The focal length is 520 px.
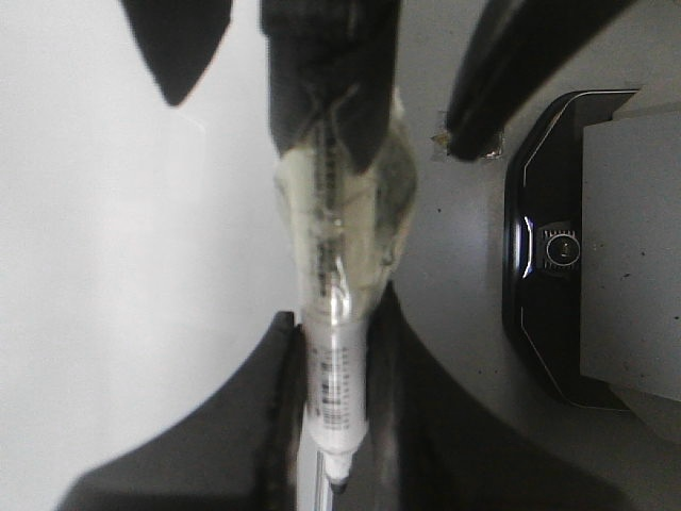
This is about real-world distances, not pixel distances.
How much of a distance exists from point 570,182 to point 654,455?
0.482 m

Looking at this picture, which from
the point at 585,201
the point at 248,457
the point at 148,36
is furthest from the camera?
the point at 585,201

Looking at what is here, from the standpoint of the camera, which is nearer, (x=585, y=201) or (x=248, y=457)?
(x=248, y=457)

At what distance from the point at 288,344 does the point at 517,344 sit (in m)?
0.889

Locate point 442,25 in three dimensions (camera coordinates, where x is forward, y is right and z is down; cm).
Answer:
(96.0, 18.3, -37.9)

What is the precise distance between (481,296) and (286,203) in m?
0.887

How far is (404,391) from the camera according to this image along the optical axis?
0.269 feet

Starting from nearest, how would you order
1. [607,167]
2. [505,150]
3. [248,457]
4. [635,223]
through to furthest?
[248,457] → [635,223] → [607,167] → [505,150]

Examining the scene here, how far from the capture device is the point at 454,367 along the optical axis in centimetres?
94.5

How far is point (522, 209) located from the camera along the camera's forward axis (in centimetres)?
86.4

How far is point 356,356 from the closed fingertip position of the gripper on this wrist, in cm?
0.8

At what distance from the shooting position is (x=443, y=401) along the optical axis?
0.259ft

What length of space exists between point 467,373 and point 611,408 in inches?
9.26

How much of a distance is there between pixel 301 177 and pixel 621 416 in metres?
0.983

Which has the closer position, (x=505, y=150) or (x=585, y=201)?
(x=585, y=201)

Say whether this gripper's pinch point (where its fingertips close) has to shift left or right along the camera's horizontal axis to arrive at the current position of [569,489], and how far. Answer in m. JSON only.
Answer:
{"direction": "right", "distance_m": 0.024}

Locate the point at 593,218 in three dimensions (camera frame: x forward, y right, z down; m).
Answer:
(0.729, 0.348, -0.021)

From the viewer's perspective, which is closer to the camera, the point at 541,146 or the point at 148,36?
the point at 148,36

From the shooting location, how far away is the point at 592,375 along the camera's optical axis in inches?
28.73

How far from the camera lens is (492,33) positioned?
2.76 inches

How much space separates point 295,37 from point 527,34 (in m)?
0.034

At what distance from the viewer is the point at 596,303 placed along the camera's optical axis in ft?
2.349

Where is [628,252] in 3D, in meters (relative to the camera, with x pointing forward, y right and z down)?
(0.640, 0.347, 0.023)

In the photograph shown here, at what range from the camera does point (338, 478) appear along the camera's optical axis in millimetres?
141

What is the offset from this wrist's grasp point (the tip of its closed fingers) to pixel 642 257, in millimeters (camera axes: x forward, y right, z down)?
(497, 349, -6)

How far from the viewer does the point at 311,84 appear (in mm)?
84

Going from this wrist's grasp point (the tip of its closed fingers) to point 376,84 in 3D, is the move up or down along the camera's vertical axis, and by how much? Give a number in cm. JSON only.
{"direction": "up", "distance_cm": 5.8}
